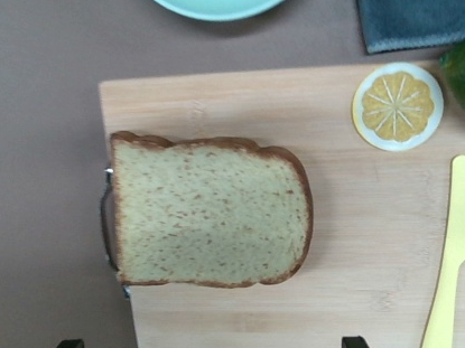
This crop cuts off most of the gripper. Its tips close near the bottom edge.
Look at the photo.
To be in line with the yellow knife, the fingertips should slide 163 mm right.
To grasp the brown wholemeal slice, the jaws have to slide left.
In the pointing direction, the distance still to close between the jaws and the yellow knife is 146 mm.
